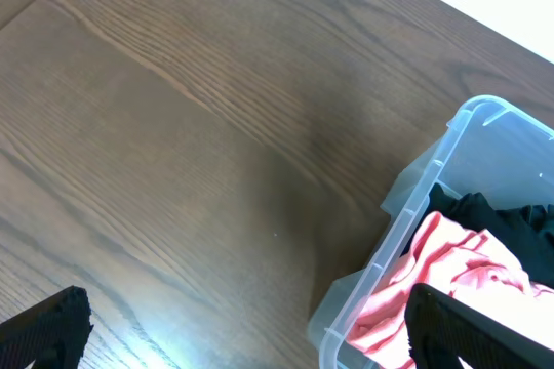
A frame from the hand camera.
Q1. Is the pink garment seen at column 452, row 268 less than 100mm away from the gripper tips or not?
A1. nope

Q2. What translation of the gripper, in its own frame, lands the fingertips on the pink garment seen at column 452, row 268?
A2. 161mm right, 94mm down, 126mm forward

